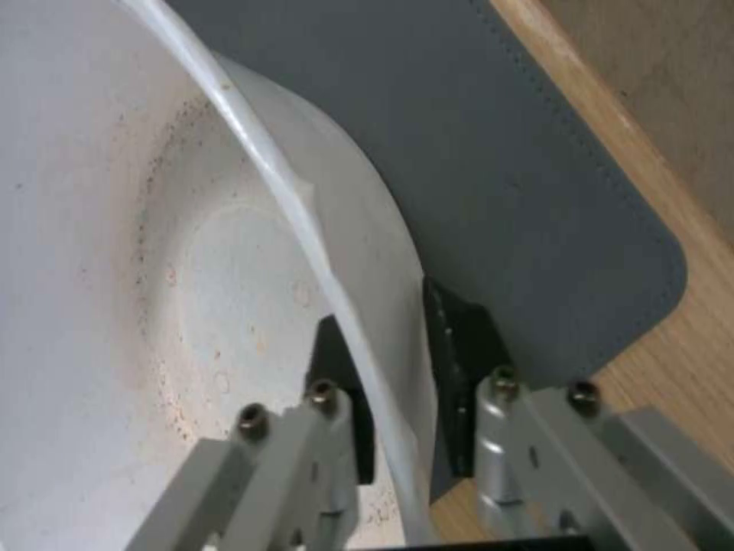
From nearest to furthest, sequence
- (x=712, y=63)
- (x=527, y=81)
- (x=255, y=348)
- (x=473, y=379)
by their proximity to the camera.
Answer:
(x=473, y=379) < (x=527, y=81) < (x=255, y=348) < (x=712, y=63)

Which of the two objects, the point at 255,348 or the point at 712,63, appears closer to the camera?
the point at 255,348

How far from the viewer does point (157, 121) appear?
0.168 meters

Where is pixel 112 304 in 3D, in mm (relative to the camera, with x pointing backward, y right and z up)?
(-189, -129, -11)

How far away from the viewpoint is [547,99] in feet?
0.453

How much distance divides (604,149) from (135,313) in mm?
219

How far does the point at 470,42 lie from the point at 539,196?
5.2 cm

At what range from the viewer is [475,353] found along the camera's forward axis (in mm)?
101

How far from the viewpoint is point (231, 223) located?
0.176 m

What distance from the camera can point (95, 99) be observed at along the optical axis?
0.158 m

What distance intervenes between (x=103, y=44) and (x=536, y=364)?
200 mm

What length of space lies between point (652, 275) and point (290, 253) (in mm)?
140

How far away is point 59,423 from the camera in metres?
0.180

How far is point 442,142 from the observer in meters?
0.158

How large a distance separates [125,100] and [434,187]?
137 mm

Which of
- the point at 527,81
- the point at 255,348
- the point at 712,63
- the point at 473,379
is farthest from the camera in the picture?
the point at 712,63

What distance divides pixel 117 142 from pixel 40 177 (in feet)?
0.110

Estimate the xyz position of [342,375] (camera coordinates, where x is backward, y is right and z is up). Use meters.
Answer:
(-0.099, -0.007, -0.020)

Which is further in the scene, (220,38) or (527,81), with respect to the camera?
(220,38)

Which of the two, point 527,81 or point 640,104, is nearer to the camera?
point 527,81

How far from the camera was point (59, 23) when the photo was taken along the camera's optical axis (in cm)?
14.6

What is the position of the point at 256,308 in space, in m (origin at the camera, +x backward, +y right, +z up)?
(-0.179, -0.053, -0.011)

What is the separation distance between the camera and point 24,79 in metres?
0.151
